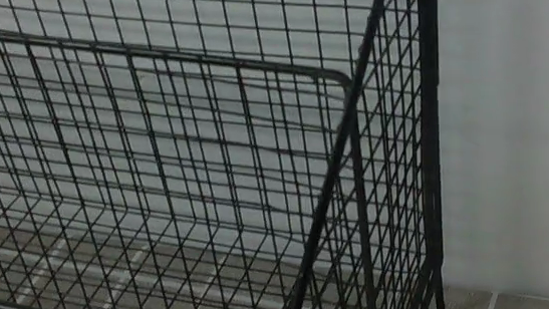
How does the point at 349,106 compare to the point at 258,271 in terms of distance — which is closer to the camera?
the point at 349,106

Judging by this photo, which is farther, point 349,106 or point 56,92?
point 56,92

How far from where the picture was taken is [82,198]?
0.517 metres

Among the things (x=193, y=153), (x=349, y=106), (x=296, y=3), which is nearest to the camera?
(x=349, y=106)

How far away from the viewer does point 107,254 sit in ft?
1.715

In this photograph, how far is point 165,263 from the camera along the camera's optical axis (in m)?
0.511

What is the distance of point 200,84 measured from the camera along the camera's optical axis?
0.434 metres

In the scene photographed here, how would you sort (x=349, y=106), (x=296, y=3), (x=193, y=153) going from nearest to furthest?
(x=349, y=106)
(x=296, y=3)
(x=193, y=153)

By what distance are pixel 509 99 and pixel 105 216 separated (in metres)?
0.251

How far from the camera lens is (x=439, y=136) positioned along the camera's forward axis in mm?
400

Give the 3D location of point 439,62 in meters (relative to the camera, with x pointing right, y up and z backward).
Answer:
(0.069, 0.038, -0.375)

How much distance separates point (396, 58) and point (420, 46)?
1.9cm

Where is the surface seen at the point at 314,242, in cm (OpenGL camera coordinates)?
(1.1, -2.5, -25.5)

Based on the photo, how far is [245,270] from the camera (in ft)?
1.593

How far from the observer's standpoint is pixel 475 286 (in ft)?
1.537

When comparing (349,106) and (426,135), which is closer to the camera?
(349,106)

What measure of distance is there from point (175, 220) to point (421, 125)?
172 mm

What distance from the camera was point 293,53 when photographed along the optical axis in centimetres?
40.3

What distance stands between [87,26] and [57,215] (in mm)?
136

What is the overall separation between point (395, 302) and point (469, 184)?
7.5 cm

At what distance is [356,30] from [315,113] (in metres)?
0.052

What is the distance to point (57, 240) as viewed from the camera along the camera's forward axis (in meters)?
0.538

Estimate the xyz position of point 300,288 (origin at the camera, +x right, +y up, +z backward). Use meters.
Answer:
(0.007, -0.037, -0.251)
